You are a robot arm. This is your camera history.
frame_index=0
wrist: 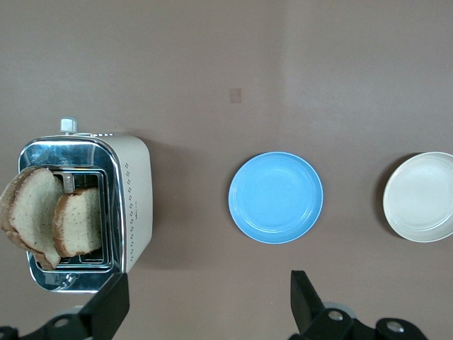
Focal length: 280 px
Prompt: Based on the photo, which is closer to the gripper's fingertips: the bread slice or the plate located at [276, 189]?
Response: The bread slice

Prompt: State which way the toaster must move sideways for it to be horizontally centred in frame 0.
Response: Right

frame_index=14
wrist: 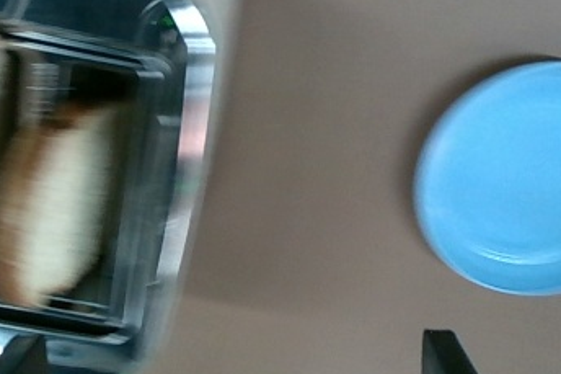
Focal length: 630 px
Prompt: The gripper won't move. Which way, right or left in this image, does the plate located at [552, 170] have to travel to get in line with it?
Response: Left

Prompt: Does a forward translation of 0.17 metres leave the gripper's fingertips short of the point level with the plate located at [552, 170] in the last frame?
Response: Yes

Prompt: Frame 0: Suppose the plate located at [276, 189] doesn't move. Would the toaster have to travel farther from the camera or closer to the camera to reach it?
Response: Farther

